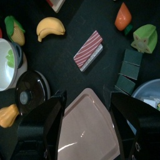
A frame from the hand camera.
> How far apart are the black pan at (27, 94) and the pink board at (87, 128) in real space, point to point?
That's roughly 18.0 cm.
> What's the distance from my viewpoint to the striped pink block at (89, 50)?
24.5 cm or so.
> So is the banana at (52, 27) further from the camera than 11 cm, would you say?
yep
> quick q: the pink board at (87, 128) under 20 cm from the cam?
nope
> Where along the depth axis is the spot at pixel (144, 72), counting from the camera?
Estimated at 23.5 cm.
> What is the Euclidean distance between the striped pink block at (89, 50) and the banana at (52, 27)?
Around 11.9 cm.
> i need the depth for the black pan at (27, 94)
I'd say 26.6 cm.
